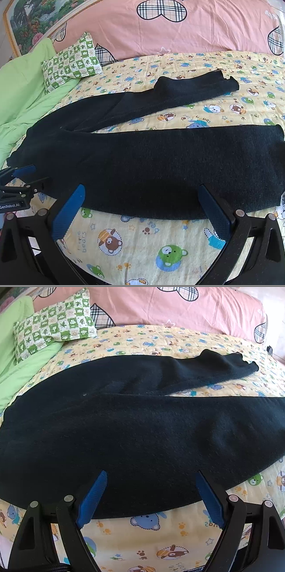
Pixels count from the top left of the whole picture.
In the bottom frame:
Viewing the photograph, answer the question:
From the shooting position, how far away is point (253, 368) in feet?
0.848

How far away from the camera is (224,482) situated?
0.116 meters

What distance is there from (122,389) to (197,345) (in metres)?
0.332

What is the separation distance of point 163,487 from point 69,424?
5.79 inches

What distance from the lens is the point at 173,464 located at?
0.442 feet

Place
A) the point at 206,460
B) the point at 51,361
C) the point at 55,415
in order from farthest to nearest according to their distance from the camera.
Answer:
the point at 51,361 > the point at 55,415 > the point at 206,460

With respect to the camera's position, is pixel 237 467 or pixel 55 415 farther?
pixel 55 415

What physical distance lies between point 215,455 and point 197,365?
0.758ft

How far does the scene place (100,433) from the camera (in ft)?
0.520

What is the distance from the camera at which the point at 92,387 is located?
8.78 inches

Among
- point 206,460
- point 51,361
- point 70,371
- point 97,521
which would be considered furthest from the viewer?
point 51,361

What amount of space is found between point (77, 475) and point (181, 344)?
1.460 ft

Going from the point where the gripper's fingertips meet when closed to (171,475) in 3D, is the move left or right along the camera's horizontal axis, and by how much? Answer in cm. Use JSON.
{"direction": "right", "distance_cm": 2.1}

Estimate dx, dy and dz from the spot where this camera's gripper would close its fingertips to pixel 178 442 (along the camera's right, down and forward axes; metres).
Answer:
(0.034, -0.026, 0.021)

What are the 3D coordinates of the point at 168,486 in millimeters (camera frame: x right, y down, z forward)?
(25, 56, 123)

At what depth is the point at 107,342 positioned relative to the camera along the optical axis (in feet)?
1.234

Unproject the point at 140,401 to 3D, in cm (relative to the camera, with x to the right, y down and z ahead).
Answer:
(-0.3, -3.9, 18.5)

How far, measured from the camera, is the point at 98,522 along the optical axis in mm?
109

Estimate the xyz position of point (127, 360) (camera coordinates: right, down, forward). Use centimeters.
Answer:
(-3.4, -15.0, 26.7)

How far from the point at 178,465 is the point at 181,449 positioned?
20 millimetres

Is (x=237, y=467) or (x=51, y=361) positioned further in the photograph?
(x=51, y=361)

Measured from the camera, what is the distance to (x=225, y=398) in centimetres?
18.2

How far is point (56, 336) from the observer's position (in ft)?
1.079

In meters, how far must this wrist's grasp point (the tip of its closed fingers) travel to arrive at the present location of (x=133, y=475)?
0.019

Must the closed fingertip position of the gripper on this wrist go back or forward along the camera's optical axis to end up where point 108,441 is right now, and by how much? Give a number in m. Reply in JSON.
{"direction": "forward", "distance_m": 0.023}

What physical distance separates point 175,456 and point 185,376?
168mm
